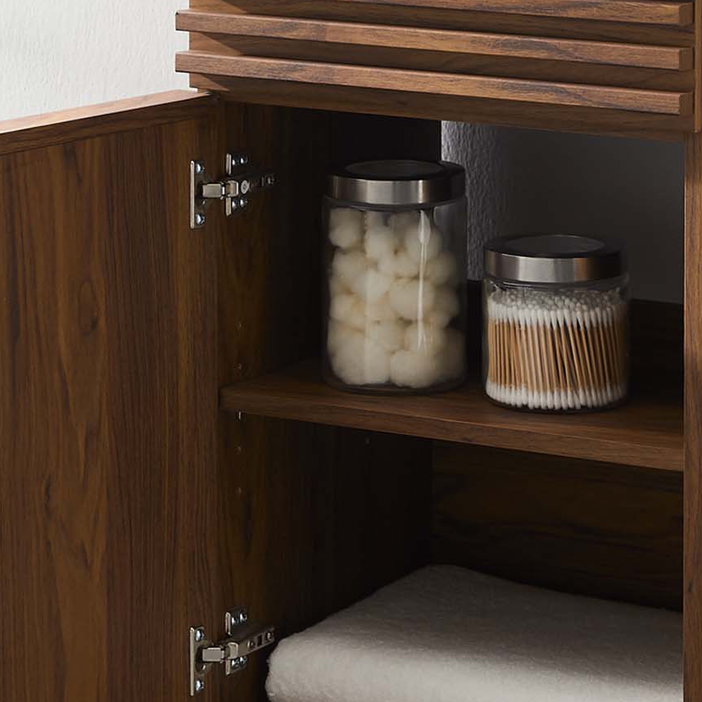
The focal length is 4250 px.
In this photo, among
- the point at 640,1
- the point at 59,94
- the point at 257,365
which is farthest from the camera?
the point at 59,94

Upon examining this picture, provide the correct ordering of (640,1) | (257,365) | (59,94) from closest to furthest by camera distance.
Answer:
1. (640,1)
2. (257,365)
3. (59,94)

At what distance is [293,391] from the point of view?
3.70 metres

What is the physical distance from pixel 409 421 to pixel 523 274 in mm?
157

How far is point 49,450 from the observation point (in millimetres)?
3397

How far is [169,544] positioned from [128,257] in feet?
0.96

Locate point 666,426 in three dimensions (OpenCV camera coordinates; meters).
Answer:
(0.26, 0.06, 3.48)

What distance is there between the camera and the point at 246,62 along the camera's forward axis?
3.54m

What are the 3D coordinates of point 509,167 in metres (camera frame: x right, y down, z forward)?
(0.15, -0.18, 4.08)

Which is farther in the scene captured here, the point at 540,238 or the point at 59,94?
the point at 59,94

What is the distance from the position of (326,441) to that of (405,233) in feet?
1.24

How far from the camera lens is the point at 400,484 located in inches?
166

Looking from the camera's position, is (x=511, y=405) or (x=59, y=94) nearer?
(x=511, y=405)

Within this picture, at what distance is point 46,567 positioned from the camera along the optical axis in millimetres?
3420

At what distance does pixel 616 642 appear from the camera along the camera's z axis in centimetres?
379

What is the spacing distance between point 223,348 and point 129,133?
0.32 metres

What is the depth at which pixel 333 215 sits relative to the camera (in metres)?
3.70

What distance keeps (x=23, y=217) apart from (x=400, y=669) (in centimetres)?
66

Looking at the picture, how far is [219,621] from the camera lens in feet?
12.4

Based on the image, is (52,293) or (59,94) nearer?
(52,293)

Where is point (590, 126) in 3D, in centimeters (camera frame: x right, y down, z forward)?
(19, -18, 332)

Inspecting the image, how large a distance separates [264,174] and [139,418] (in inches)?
11.9

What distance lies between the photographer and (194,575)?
3.71m
